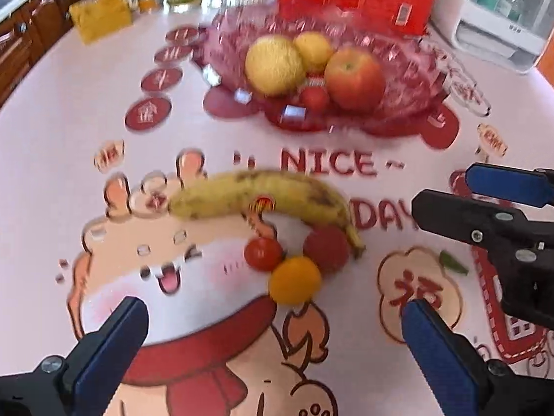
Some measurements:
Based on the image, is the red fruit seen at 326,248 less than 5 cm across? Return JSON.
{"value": true}
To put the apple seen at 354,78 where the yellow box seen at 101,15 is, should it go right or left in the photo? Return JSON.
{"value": "left"}
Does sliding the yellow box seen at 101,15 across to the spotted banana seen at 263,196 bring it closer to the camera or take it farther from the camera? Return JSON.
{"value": "closer"}
